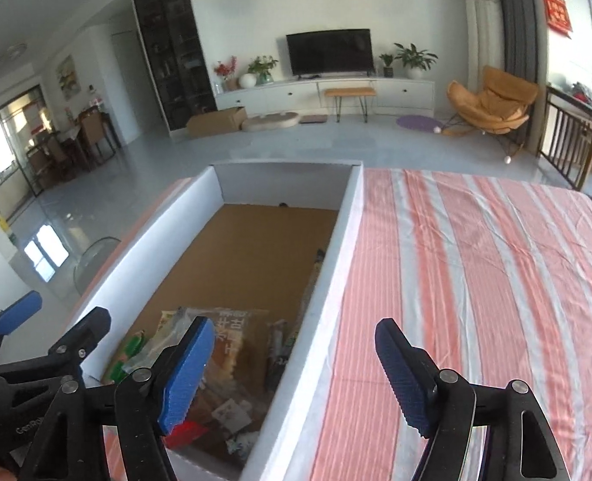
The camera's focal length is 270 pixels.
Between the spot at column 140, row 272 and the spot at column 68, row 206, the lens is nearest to the spot at column 140, row 272.
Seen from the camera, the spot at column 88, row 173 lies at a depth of 299.1 centimeters.
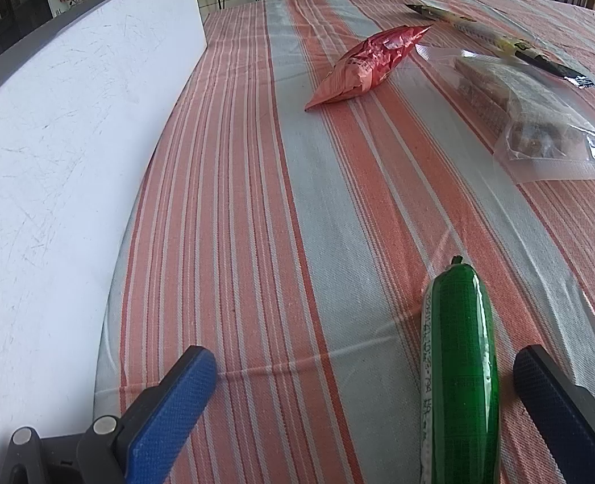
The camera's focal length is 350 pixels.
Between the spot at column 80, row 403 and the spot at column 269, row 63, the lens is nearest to the spot at column 80, row 403.
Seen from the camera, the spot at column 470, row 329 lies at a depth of 8.7 centimeters.
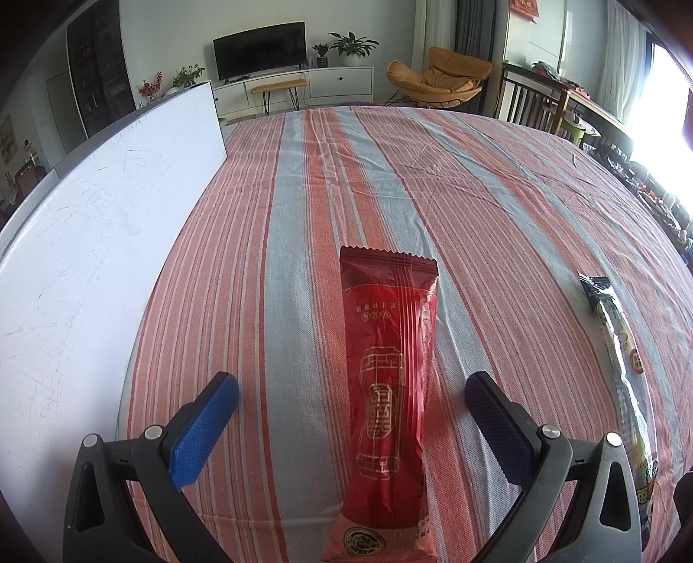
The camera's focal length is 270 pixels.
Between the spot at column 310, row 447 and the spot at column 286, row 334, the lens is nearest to the spot at column 310, row 447.
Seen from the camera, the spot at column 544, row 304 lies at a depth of 13.5 centimeters.
